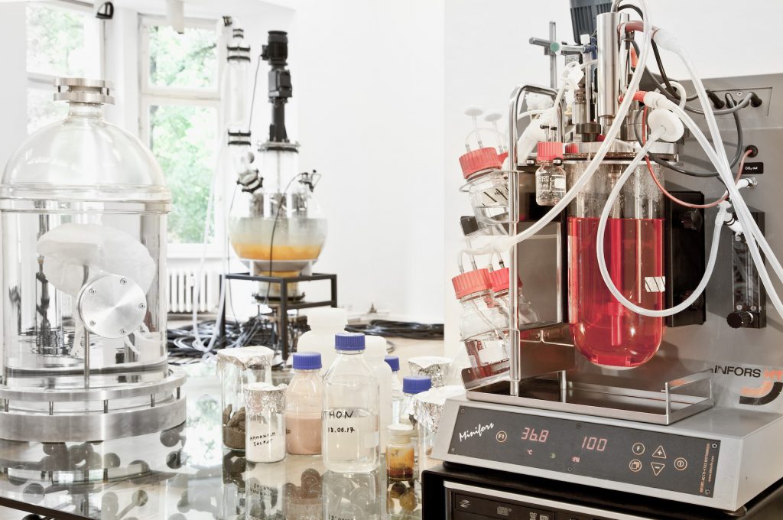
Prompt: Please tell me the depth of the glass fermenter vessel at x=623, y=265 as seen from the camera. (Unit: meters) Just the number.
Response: 1.71

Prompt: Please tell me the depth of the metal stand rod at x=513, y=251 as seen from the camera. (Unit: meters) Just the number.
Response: 1.68

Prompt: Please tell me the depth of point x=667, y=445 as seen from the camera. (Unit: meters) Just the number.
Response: 1.57

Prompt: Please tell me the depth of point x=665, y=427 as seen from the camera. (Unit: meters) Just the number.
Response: 1.59

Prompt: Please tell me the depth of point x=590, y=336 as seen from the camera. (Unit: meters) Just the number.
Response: 1.75

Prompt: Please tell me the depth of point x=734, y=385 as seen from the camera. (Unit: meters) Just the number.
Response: 1.77

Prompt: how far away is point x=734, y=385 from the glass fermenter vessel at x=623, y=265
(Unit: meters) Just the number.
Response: 0.25

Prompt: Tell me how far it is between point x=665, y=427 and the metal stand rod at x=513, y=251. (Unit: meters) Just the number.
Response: 0.31

